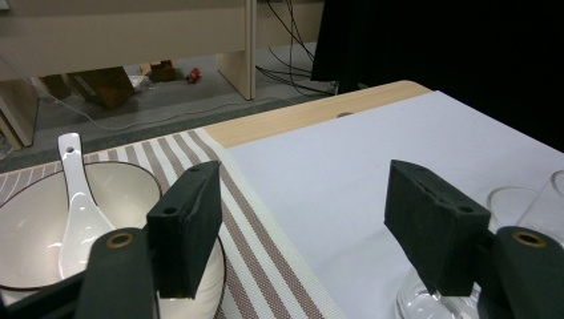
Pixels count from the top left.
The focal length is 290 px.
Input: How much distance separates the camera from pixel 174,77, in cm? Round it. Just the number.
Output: 206
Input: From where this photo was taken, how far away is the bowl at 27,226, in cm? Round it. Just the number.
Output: 21
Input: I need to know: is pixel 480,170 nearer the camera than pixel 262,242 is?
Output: Nope
